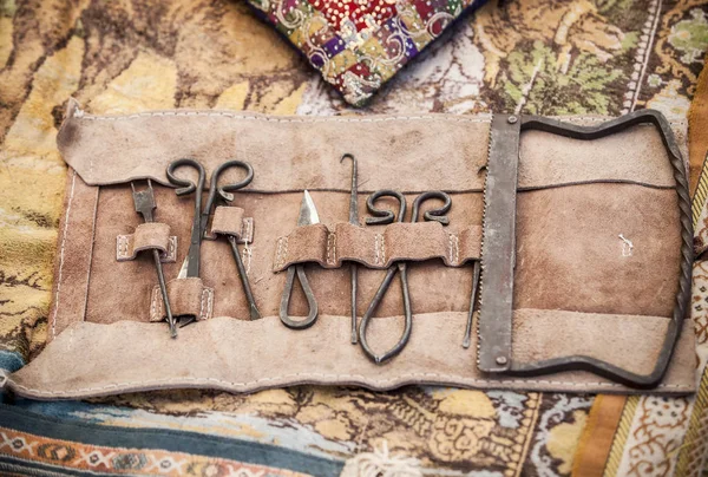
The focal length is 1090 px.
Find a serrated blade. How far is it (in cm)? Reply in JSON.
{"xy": [498, 244], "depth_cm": 84.6}
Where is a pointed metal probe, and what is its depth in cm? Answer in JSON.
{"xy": [146, 214], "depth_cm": 89.3}
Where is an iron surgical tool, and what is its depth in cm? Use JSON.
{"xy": [354, 223], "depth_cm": 87.1}
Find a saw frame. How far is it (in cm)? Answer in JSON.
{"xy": [505, 249], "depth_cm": 84.3}
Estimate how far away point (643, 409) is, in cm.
78.9
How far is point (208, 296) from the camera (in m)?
0.864
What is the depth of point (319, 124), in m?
0.935
